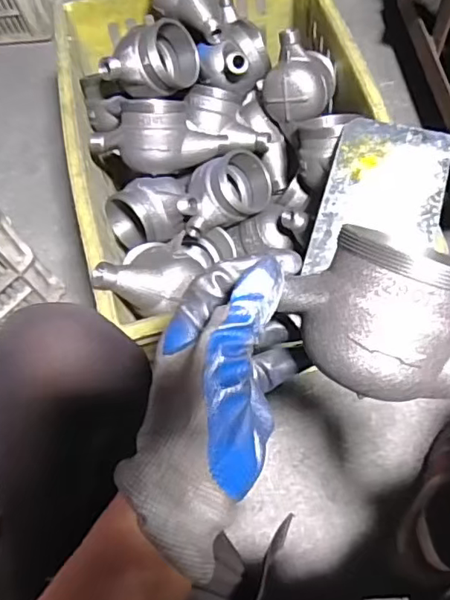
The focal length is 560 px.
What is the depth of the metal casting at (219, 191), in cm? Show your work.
Opposite edges: (178, 209), (269, 171)
Real size ≈ 12.3 cm
Size in the image = √((269 − 178)² + (209 − 171)²) = 99 px
Depth = focal length × real size ÷ size in the image = 560 × 12.3 ÷ 99 = 69.6 cm
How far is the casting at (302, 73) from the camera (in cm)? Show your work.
Opposite edges: (286, 29), (286, 129)
Real size ≈ 12.8 cm
Size in the image = 129 − 29 = 100 px
Depth = focal length × real size ÷ size in the image = 560 × 12.8 ÷ 100 = 71.7 cm
